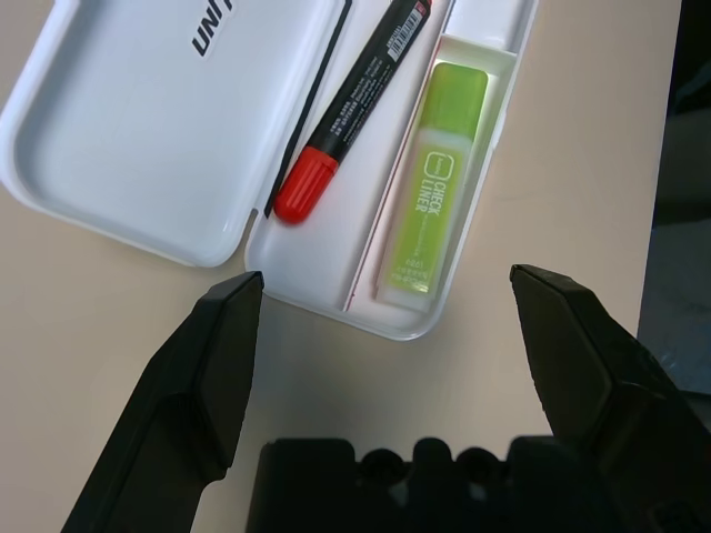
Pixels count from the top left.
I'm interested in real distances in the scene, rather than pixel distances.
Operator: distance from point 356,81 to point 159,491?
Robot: 6.9 inches
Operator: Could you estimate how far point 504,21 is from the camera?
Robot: 8.5 inches
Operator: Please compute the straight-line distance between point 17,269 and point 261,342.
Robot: 4.5 inches
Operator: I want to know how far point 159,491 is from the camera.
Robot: 2.8 inches
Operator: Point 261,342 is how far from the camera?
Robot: 7.5 inches
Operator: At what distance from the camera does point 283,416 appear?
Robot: 7.2 inches
